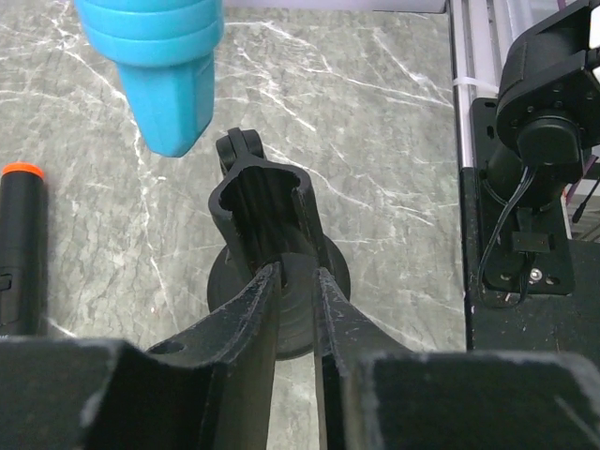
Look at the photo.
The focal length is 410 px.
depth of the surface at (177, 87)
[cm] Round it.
Approx. 10 centimeters.
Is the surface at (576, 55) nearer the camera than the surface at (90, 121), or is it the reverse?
The surface at (576, 55).
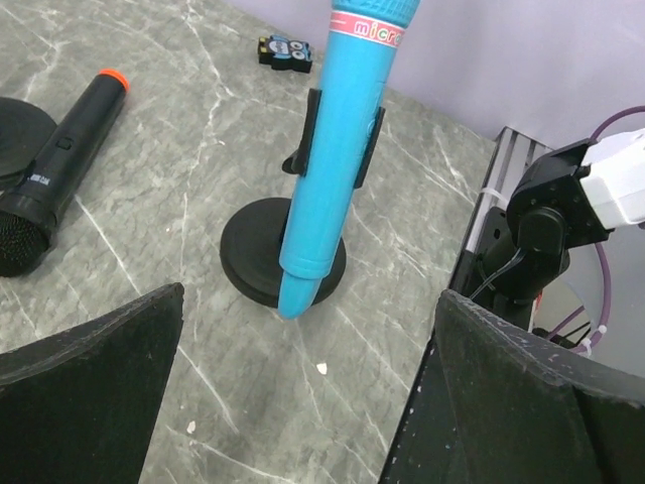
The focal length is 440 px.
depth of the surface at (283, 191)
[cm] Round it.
Approx. 45 centimeters.
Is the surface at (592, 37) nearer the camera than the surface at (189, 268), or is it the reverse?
The surface at (189, 268).
